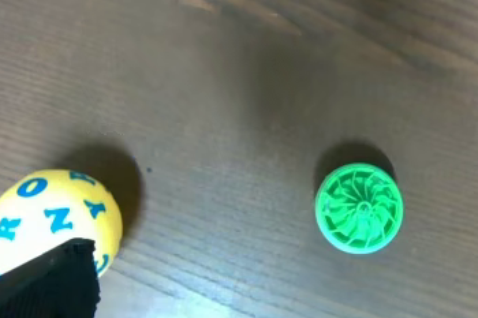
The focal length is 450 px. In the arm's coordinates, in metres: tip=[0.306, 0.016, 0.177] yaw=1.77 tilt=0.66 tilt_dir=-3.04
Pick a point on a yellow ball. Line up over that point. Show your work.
Yellow ball: at (58, 208)
Spot straight below the gripper: (276, 219)
Gap right in the image ≈ -0.109 m
Gap up in the image ≈ 0.007 m
Image right, in the arm's axes = (cos(yaw), sin(yaw)) = (cos(1.77), sin(1.77)) = (-0.198, 0.980)
Image up, in the arm's axes = (-sin(yaw), cos(yaw)) = (-0.980, -0.198)
Move = gap right * image right + gap up * image up = -0.109 * (-0.198, 0.980) + 0.007 * (-0.980, -0.198) = (0.015, -0.108) m
Goal = tip + move = (0.306, 0.016) + (0.015, -0.108) = (0.321, -0.092) m
Distance to move = sqrt(0.015^2 + (-0.108)^2) = 0.109 m
Lined up before moving (within 0.02 m)? 0.109 >= 0.02, so no
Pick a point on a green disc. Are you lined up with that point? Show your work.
Green disc: at (358, 204)
Spot straight below the gripper: (276, 219)
Gap right in the image ≈ 0.046 m
Gap up in the image ≈ 0.011 m
Image right, in the arm's axes = (cos(yaw), sin(yaw)) = (cos(1.77), sin(1.77)) = (-0.198, 0.980)
Image up, in the arm's axes = (-sin(yaw), cos(yaw)) = (-0.980, -0.198)
Move = gap right * image right + gap up * image up = 0.046 * (-0.198, 0.980) + 0.011 * (-0.980, -0.198) = (-0.020, 0.043) m
Goal = tip + move = (0.306, 0.016) + (-0.020, 0.043) = (0.286, 0.059) m
Distance to move = sqrt((-0.020)^2 + 0.043^2) = 0.047 m
Lined up (within 0.02 m)? 0.047 >= 0.02, so no
